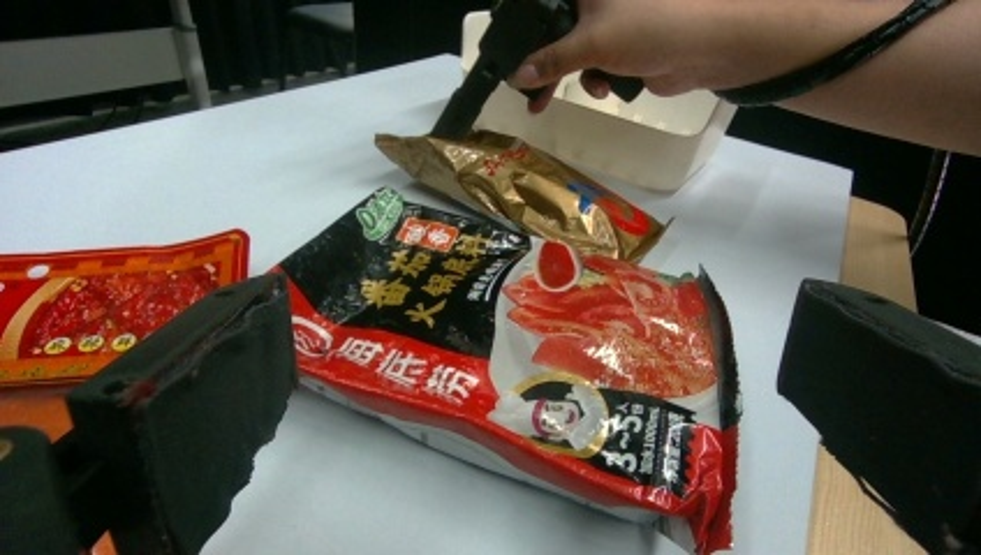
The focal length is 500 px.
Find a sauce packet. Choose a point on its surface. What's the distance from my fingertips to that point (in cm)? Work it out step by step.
Where the fingertips would meet: at (533, 311), depth ≈ 11.4 cm
Sauce packet: at (570, 378), depth ≈ 18.8 cm
Forward = object depth - fingertip depth = 18.8 - 11.4 = 7.4 cm
Right of the fingertips ≈ 2.0 cm
Down from the fingertips ≈ 3.0 cm
Straight-line distance = √(forward² + right² + down²) = √(7.4² + 2.0² + 3.0²) = 8.2 cm
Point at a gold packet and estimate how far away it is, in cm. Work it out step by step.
Position in the image: (489, 169)
Opposite edges: (414, 136), (652, 244)
Span in pixels = √((652 - 414)² + (244 - 136)²) = 261 px
Real span ≈ 16.9 cm
Depth = focal length × real span / span in pixels = 500 × 16.9 / 261 = 32.4 cm
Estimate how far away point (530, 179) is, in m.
0.321
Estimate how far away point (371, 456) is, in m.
0.186
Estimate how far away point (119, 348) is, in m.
0.200
